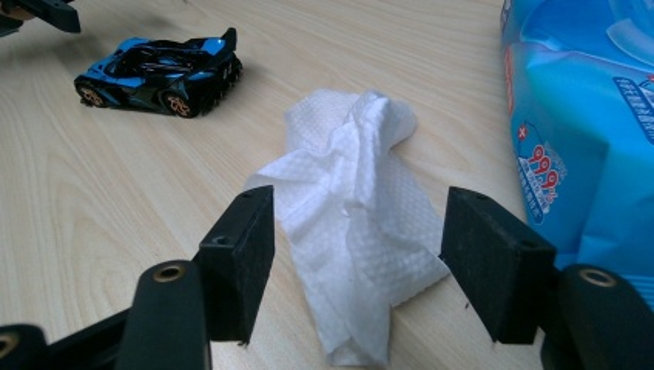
If someone behind the camera can't find the car, should I say check to the left or right of the white embossed paper wipe? Left.
Someone told to hand over the left one of the car and the white embossed paper wipe, as seen in this photo, gives the car. Was that wrong? No.
Sweeping your gaze down the frame from its upper edge, which would you notice first, the car or the white embossed paper wipe? The car.
A helper must lay a rope straight from the camera to one object. Which requires the shortest rope, the white embossed paper wipe or the car? The white embossed paper wipe.
